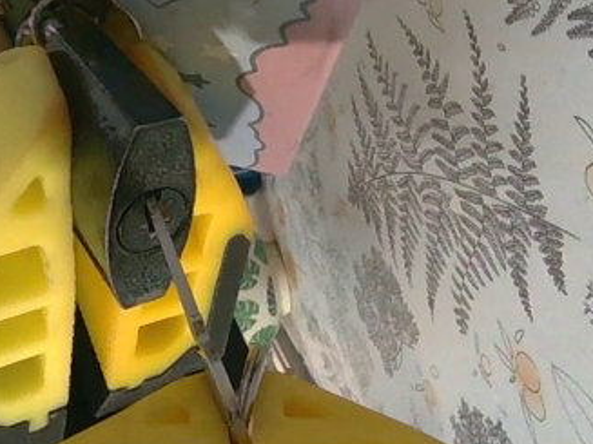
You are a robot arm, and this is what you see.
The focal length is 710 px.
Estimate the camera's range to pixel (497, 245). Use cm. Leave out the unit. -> 19.3
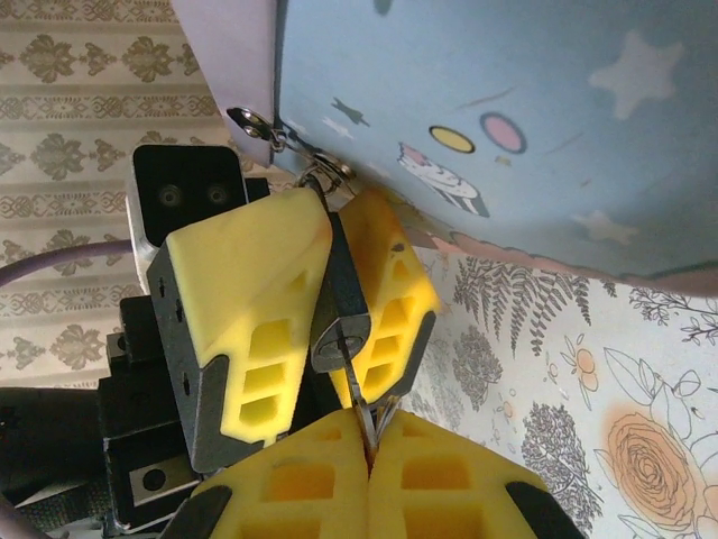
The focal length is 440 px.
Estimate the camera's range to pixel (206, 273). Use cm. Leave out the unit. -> 9.2
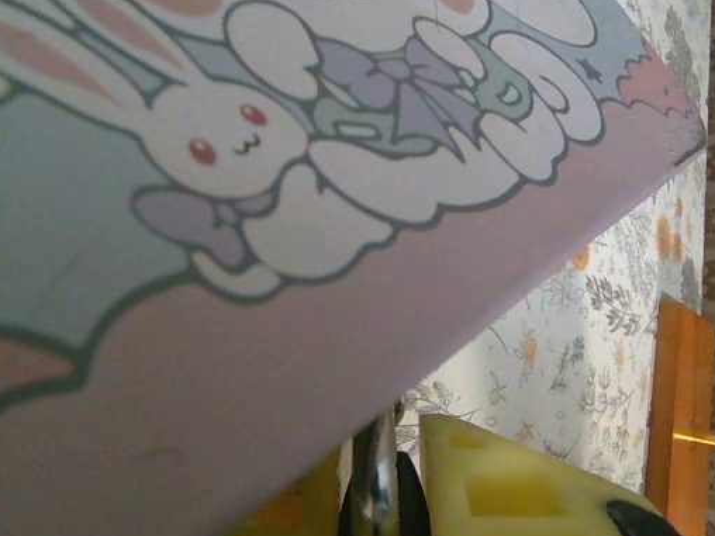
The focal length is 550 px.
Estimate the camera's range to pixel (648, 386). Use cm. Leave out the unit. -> 44.2
